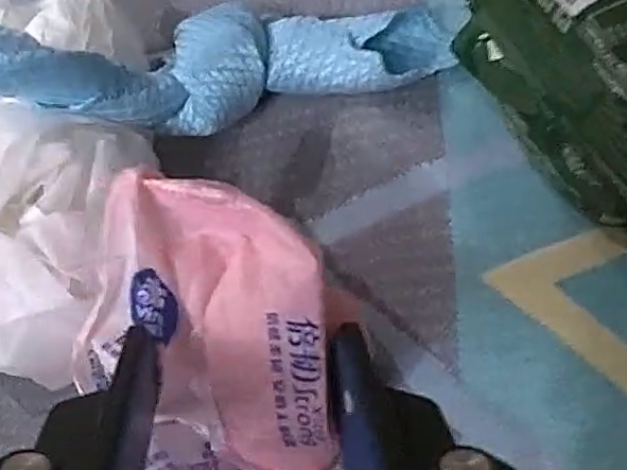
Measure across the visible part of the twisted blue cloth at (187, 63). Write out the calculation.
Physical span ≈ 3.5 cm
Opposite edges: (187, 17), (187, 135)
Span in pixels = 135 − 17 = 118 px
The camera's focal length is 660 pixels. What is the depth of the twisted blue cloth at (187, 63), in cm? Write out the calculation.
Depth = focal length × physical span ÷ span in pixels = 660 × 3.5 ÷ 118 = 19.6 cm
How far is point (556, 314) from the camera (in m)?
0.149
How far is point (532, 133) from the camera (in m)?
0.153
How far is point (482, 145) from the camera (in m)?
0.175
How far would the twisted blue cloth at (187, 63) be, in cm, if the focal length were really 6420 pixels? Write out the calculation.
Depth = focal length × physical span ÷ span in pixels = 6420 × 3.5 ÷ 118 = 190.4 cm
